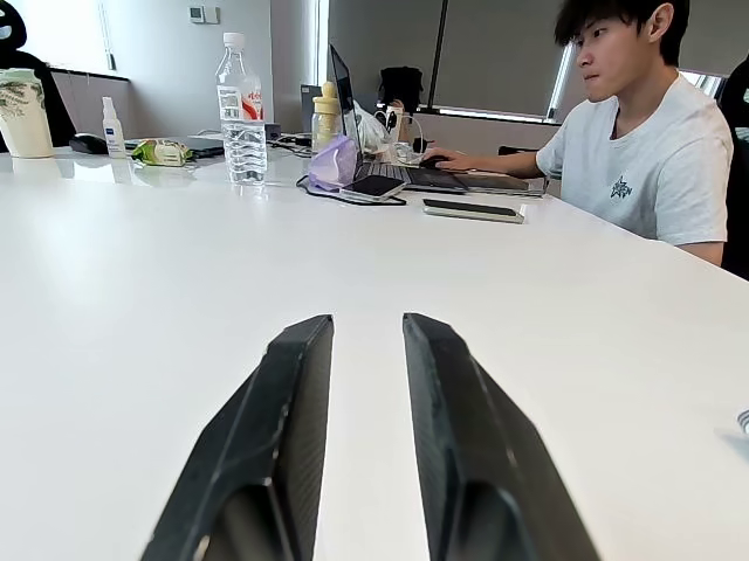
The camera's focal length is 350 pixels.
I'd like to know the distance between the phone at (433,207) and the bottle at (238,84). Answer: 38.3 centimeters
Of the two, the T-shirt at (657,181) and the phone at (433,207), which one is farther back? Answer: the T-shirt
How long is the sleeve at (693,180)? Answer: 19.1 centimeters
